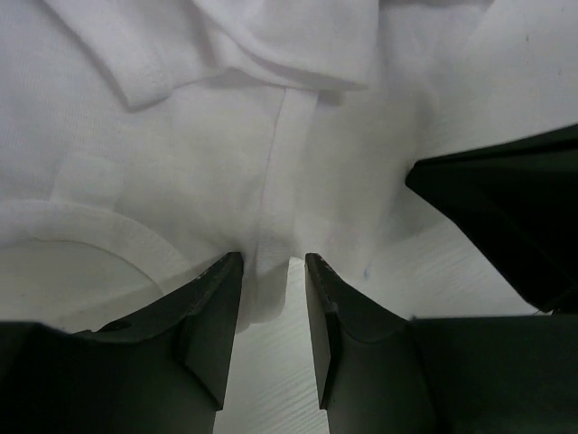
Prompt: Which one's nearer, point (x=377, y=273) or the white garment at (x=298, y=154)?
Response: white garment at (x=298, y=154)

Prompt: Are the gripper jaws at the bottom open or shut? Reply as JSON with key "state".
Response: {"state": "open"}

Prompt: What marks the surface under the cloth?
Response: faint wood-like grain lines

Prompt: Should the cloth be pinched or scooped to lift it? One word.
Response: Pinched

